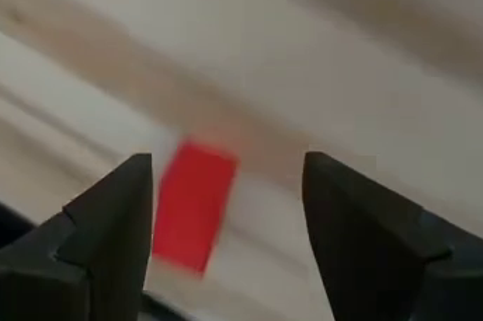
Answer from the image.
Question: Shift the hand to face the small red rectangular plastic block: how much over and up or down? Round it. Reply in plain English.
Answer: The sideways and vertical offset from the gripper's axis to the small red rectangular plastic block is 0 cm to the left and 5 cm down.

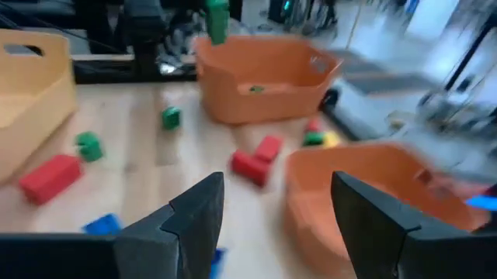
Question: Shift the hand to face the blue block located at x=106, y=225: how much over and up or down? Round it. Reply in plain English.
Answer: The sideways and vertical offset from the gripper's axis to the blue block located at x=106, y=225 is 17 cm to the left and 13 cm down.

